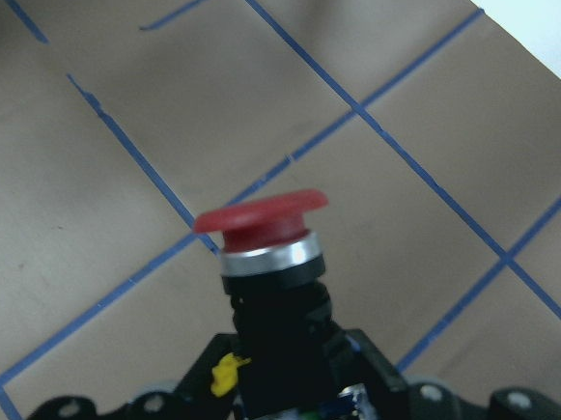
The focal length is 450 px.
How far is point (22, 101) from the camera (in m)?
0.515
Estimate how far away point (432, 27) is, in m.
0.581
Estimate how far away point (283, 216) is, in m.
0.138
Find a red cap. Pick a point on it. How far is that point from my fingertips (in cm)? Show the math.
Where the fingertips would meet: at (287, 353), depth ≈ 16.0 cm
Red cap: at (267, 221), depth ≈ 13.7 cm
Forward = object depth - fingertip depth = 13.7 - 16.0 = -2.3 cm
Right of the fingertips ≈ -0.8 cm
Down from the fingertips ≈ -4.9 cm
Straight-line distance = √(forward² + right² + down²) = √((-2.3)² + (-0.8)² + (-4.9)²) = 5.5 cm
